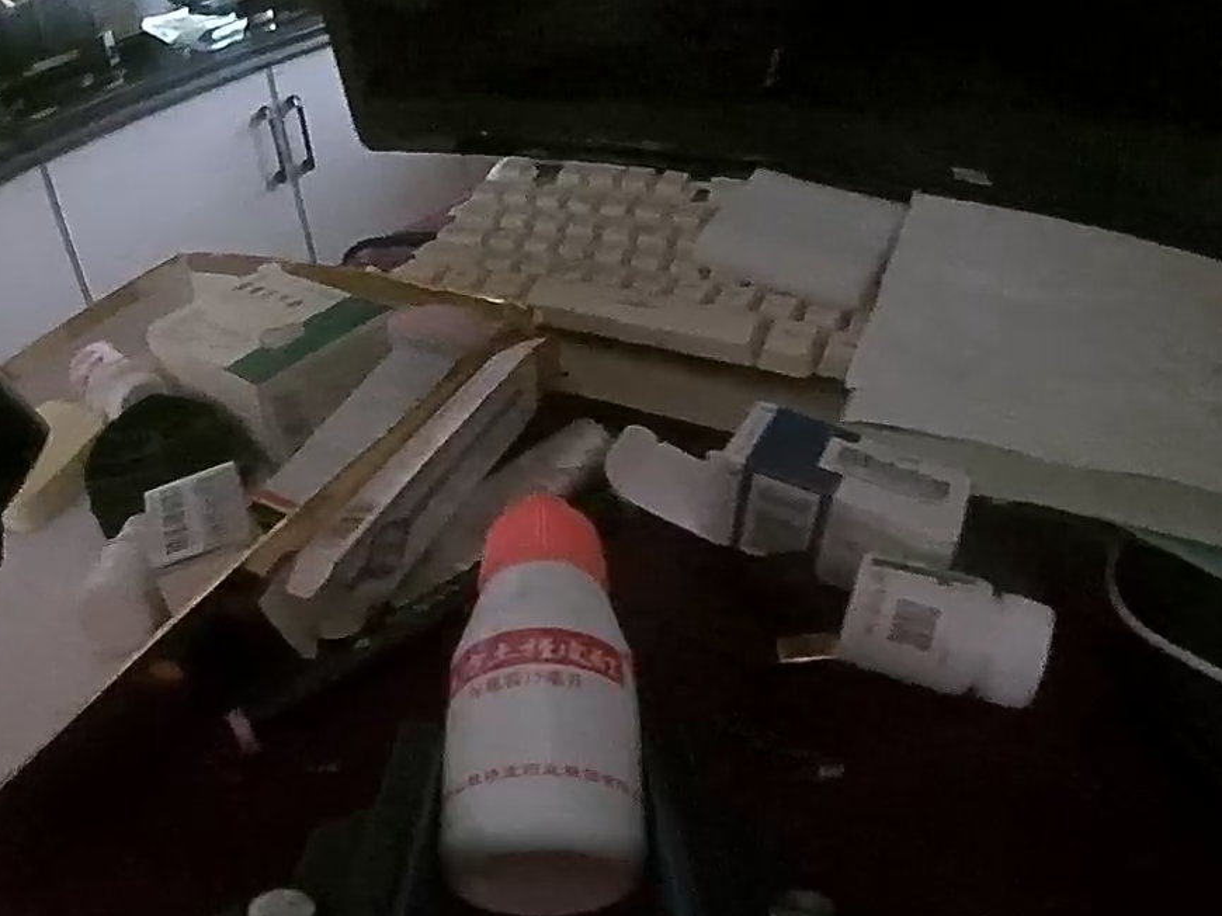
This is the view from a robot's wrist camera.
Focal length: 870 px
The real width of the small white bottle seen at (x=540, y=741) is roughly 2.4 cm.
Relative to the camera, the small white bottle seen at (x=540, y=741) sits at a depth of 10.4 cm.
